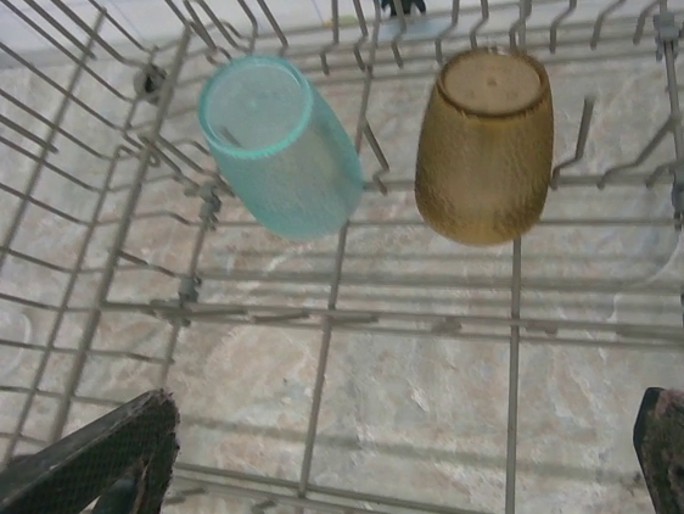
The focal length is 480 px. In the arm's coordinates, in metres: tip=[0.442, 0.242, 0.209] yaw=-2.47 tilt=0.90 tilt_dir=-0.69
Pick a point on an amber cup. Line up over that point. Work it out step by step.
Amber cup: at (488, 124)
Going straight down, the gripper lands at: (492, 441)
Gap right in the picture ≈ 0.020 m
Gap up in the picture ≈ 0.120 m
Picture right, in the arm's axes = (cos(yaw), sin(yaw)) = (cos(-2.47), sin(-2.47)) = (-0.783, -0.622)
Picture up, in the arm's axes = (-sin(yaw), cos(yaw)) = (0.622, -0.783)
Move = gap right * picture right + gap up * picture up = 0.020 * (-0.783, -0.622) + 0.120 * (0.622, -0.783) = (0.059, -0.106) m
Goal = tip + move = (0.442, 0.242) + (0.059, -0.106) = (0.501, 0.136) m
Length of the move = sqrt(0.059^2 + (-0.106)^2) = 0.121 m
Already lined up (within 0.02 m)? 0.121 >= 0.02, so no
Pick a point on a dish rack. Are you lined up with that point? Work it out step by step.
Dish rack: at (93, 301)
Going straight down, the gripper lands at: (492, 441)
Gap right in the picture ≈ -0.310 m
Gap up in the picture ≈ 0.106 m
Picture right, in the arm's axes = (cos(yaw), sin(yaw)) = (cos(-2.47), sin(-2.47)) = (-0.783, -0.622)
Picture up, in the arm's axes = (-sin(yaw), cos(yaw)) = (0.622, -0.783)
Move = gap right * picture right + gap up * picture up = -0.310 * (-0.783, -0.622) + 0.106 * (0.622, -0.783) = (0.309, 0.110) m
Goal = tip + move = (0.442, 0.242) + (0.309, 0.110) = (0.751, 0.352) m
Length of the move = sqrt(0.309^2 + 0.110^2) = 0.328 m
Lined up (within 0.02 m)? 0.328 >= 0.02, so no
